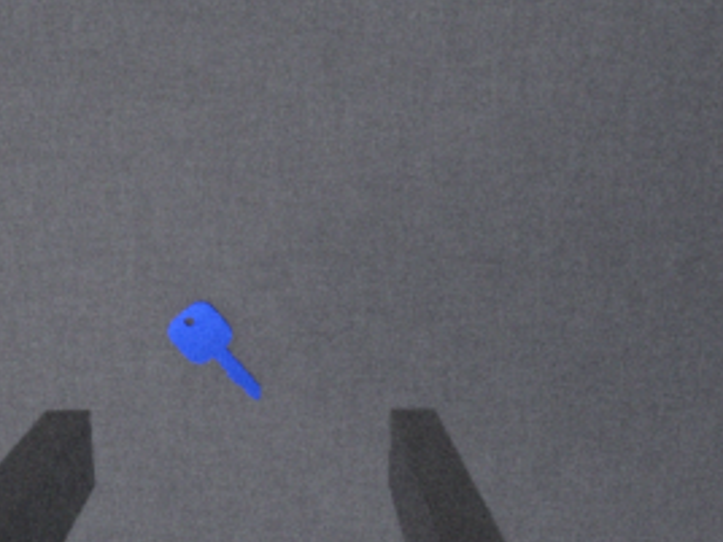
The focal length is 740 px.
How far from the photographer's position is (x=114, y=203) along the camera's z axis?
0.25m

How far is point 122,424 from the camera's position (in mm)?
268

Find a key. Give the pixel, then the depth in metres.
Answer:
(211,343), 0.262 metres

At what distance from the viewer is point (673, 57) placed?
10.26 inches

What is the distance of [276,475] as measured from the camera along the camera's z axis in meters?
0.28

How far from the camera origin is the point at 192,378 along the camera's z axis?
0.877 ft

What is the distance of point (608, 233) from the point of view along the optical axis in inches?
10.62
